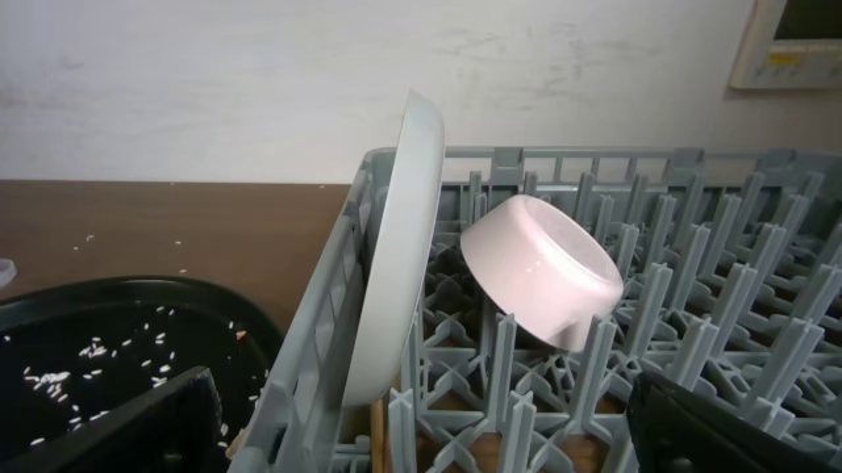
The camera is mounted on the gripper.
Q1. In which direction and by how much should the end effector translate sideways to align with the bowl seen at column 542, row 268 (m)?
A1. 0.08 right

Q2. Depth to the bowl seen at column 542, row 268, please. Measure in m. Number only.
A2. 0.26

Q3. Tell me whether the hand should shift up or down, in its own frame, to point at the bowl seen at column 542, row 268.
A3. down

